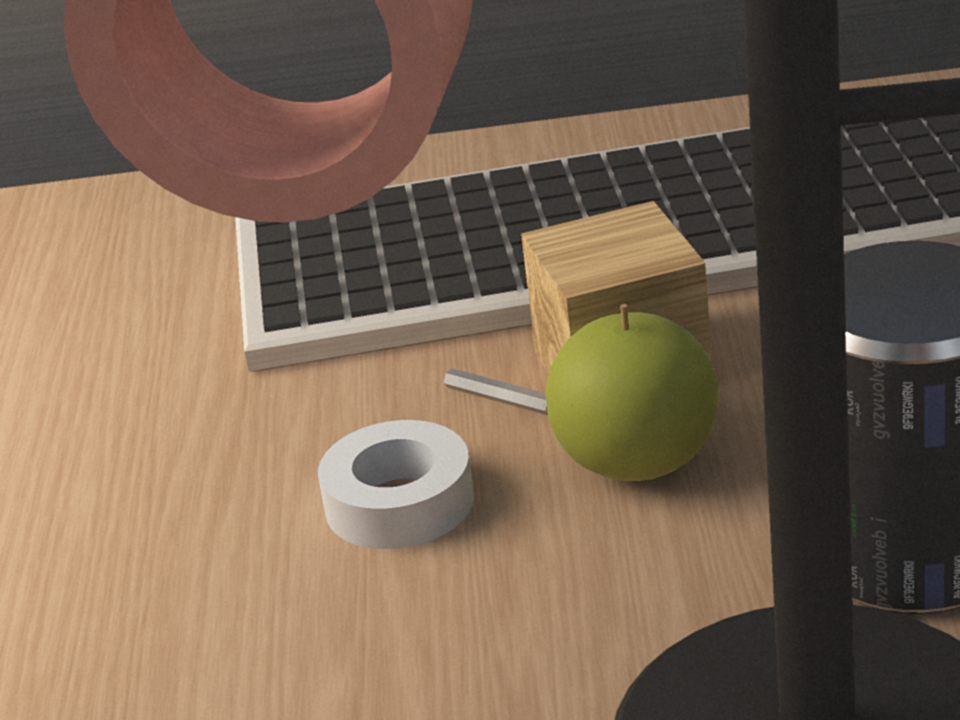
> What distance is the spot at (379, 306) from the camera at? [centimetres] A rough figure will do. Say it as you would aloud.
Ninety centimetres.
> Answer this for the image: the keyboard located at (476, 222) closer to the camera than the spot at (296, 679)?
No.
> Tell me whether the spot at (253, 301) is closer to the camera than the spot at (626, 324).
No.
